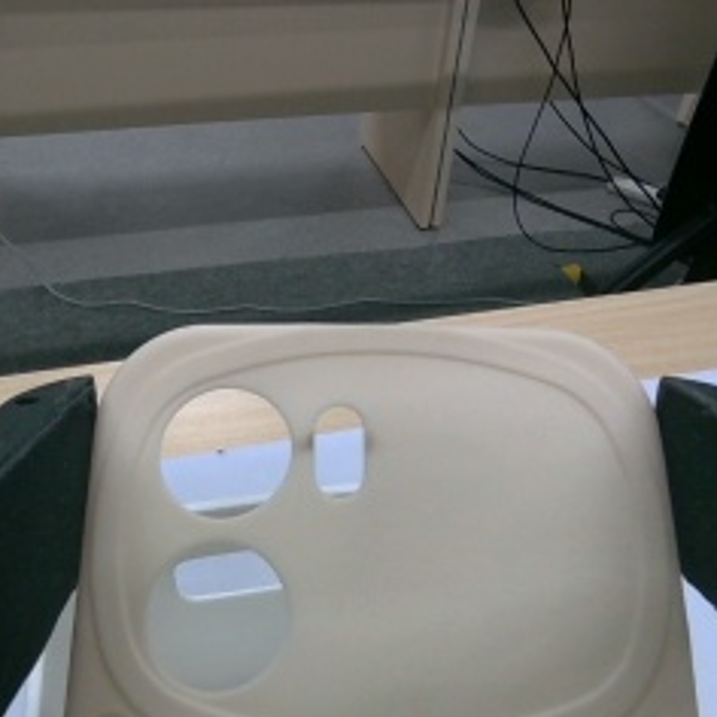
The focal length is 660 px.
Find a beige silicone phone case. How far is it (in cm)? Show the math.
Position in the image: (472, 600)
Edges: (89, 527), (669, 527)
Span in the image = 669 - 89 = 580 px
Physical span ≈ 7.8 cm
Distance from the camera = focal length · physical span / span in the image = 660 · 7.8 / 580 = 8.9 cm
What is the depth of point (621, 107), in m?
2.433
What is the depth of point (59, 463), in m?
0.081
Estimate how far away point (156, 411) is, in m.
0.091
